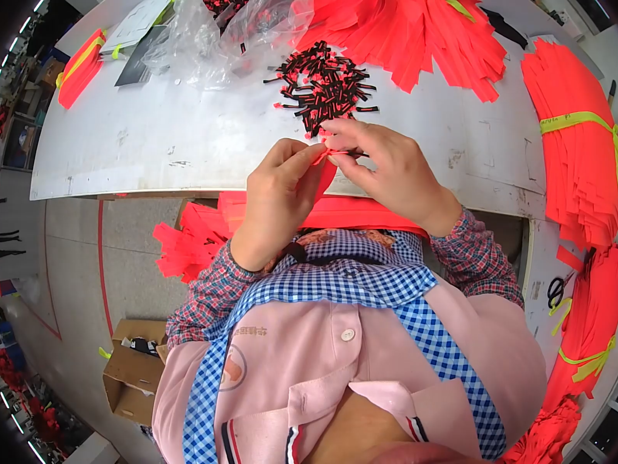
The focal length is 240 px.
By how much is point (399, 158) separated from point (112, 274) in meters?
1.850

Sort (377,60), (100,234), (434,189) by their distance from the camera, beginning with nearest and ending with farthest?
(434,189), (377,60), (100,234)

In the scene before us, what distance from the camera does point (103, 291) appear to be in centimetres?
129.9

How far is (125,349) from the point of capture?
2.869 feet

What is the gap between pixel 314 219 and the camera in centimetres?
49.8

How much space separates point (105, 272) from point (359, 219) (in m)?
1.799

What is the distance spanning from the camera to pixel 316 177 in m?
0.251

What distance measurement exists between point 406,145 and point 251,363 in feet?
0.740

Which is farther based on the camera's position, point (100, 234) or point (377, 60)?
point (100, 234)

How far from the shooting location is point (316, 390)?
130mm

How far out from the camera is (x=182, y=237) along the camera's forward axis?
1.002 metres

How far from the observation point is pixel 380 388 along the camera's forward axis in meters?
0.116

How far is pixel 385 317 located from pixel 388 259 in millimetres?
194

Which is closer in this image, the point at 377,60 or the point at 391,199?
the point at 391,199

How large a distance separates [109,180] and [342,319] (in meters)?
0.721

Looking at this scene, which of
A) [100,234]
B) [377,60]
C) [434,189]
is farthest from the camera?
[100,234]

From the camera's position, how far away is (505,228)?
0.975m

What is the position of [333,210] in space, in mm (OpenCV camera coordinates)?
(51, -44, 487)

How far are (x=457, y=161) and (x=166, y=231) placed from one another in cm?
112.6

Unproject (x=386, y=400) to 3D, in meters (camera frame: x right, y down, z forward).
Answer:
(0.046, 0.103, 0.113)

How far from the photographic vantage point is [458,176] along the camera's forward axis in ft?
1.490

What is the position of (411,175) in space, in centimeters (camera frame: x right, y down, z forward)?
(8.9, -5.0, 19.0)
